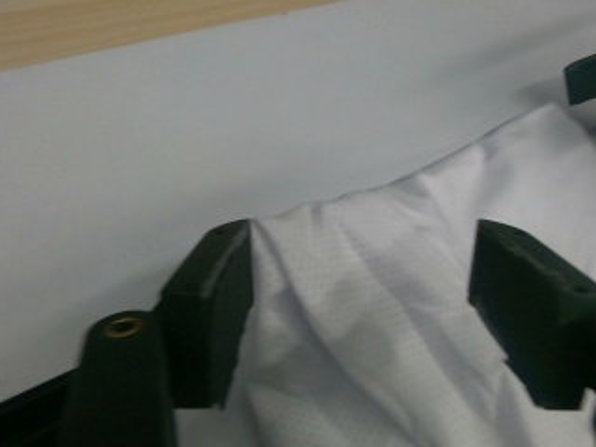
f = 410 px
How much distance separates the camera from pixel column 315, row 47? I need it in centimeters.
around 24 cm
Is pixel column 343, row 362 less than 6.1 cm from the camera?
no
What's the depth of pixel column 118, row 291 in this frame? I need it in centimeters.
around 14 cm
Do you think pixel column 38, row 159 or pixel column 304, row 222 is closer to the camera?
pixel column 304, row 222
distance from camera to pixel column 295, row 174? I need it in centimeters.
around 18 cm
Could you tell me how far apart pixel column 295, row 174 and pixel column 136, row 356 really are? I need it in centimeters.
around 13 cm
Checking: how far is pixel column 136, row 356 from my camera right now? I need it in centimeters.
around 6 cm
